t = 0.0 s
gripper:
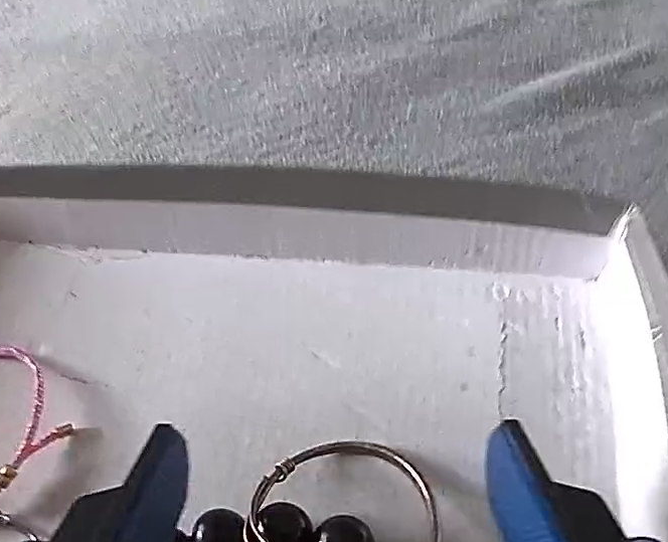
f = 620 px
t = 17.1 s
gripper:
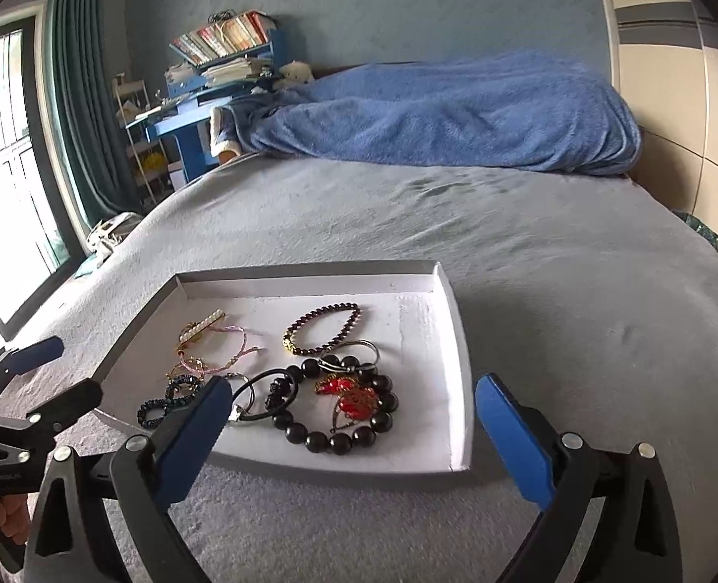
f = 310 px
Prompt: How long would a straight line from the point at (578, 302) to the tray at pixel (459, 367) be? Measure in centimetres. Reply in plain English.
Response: The straight-line distance between the point at (578, 302) and the tray at pixel (459, 367) is 18.6 cm.

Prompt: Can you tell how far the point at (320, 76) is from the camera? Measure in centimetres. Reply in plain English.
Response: In this image, the depth of the point at (320, 76) is roughly 130.7 cm.

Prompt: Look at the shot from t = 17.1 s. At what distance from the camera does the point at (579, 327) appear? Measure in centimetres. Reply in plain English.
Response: The point at (579, 327) appears at a camera distance of 23.0 cm.

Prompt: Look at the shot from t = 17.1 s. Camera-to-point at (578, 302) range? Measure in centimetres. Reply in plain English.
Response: From the lens, the point at (578, 302) is about 25.6 cm away.

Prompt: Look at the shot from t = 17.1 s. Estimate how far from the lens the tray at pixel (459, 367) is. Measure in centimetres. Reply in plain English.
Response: The depth of the tray at pixel (459, 367) is 17.8 cm.

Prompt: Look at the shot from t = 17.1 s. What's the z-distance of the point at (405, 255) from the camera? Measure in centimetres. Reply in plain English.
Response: The distance between the lens and the point at (405, 255) is 36.0 cm.

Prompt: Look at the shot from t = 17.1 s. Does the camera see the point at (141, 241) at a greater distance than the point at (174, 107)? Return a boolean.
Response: False

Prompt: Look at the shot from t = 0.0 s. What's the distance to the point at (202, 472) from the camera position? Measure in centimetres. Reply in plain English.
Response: The picture puts the point at (202, 472) at a depth of 15.7 cm.

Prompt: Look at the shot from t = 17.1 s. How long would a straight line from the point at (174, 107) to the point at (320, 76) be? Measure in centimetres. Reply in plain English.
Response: From the point at (174, 107) to the point at (320, 76) it is 77.7 cm.

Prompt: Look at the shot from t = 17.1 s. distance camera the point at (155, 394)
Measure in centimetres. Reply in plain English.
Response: The z-distance from the camera to the point at (155, 394) is 21.1 cm.

